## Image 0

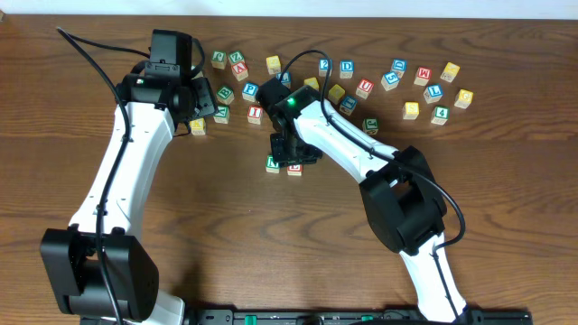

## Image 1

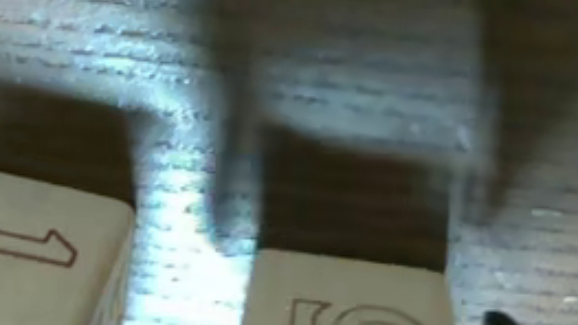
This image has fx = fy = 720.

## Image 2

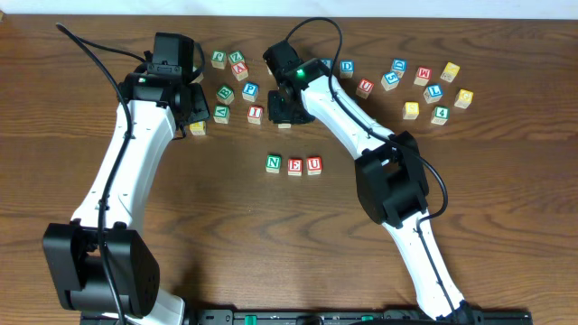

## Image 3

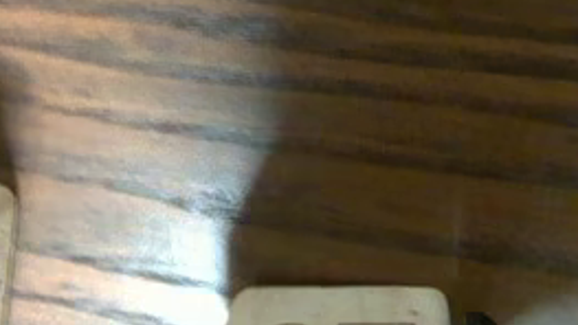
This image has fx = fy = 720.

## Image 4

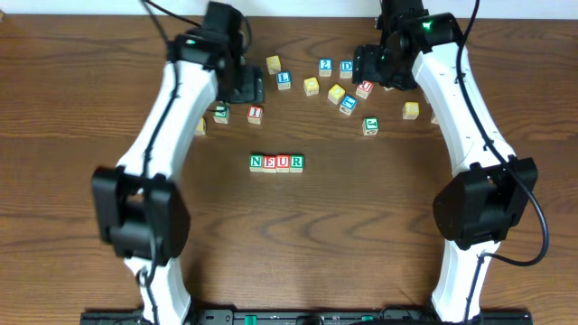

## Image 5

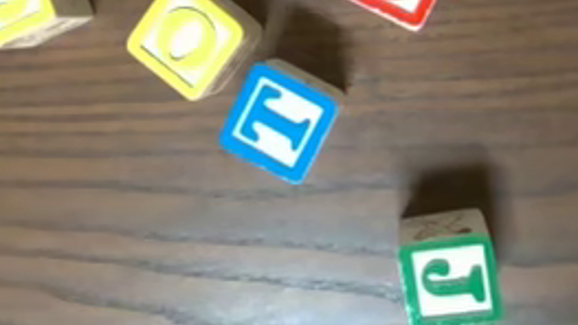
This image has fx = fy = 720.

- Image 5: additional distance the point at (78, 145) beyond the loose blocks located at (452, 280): 1.8 inches
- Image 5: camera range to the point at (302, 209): 10.4 inches
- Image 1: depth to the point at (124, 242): 4.1 inches
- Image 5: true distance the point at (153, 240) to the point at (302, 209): 2.3 inches
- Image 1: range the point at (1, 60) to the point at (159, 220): 1.3 inches
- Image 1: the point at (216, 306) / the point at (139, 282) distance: 0.5 inches
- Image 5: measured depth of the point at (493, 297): 8.9 inches
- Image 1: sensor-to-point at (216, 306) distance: 4.6 inches
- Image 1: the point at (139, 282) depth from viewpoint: 4.6 inches
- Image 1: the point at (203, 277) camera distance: 4.5 inches
